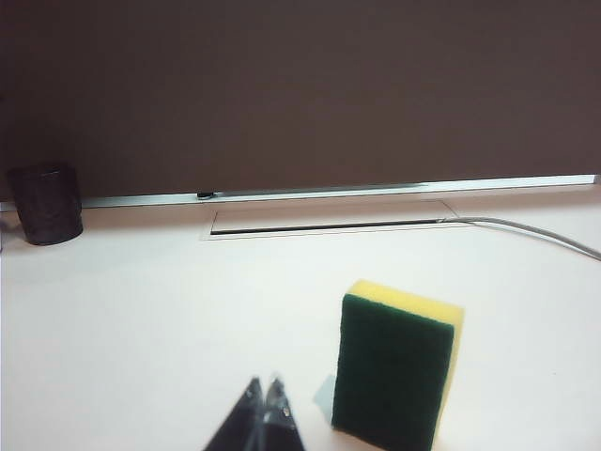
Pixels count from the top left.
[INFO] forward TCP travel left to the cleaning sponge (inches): 5
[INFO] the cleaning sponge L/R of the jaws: right
